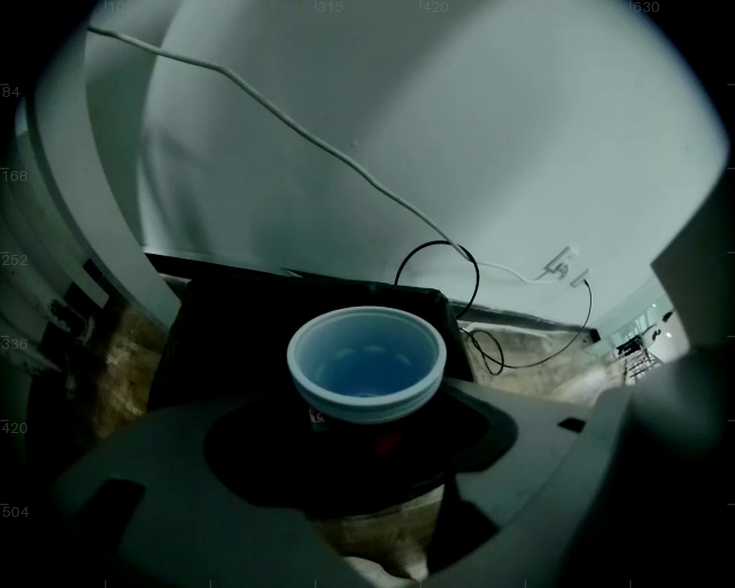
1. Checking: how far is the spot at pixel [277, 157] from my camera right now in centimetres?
18.8
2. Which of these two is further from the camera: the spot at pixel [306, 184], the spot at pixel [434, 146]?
spot at pixel [306, 184]
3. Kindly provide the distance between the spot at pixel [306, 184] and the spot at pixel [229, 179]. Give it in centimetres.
13.0
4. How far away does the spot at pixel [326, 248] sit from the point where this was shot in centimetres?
33.0
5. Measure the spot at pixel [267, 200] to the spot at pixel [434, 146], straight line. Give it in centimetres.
26.3
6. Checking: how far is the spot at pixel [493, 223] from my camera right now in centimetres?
27.3
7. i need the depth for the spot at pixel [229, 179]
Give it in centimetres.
20.1
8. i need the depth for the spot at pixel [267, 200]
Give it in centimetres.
24.1
